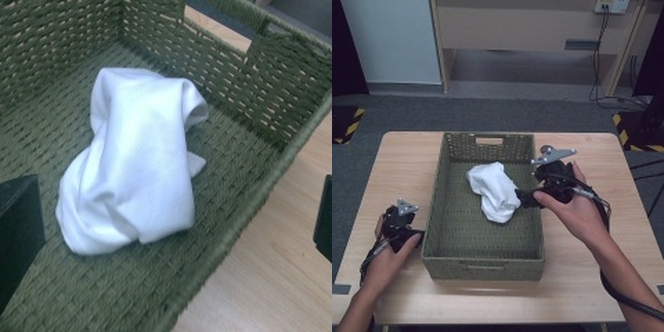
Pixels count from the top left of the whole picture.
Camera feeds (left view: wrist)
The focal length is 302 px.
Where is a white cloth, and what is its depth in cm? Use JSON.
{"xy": [136, 166], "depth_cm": 22.9}
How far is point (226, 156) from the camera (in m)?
0.31
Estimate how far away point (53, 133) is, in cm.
31.0
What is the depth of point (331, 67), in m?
0.24
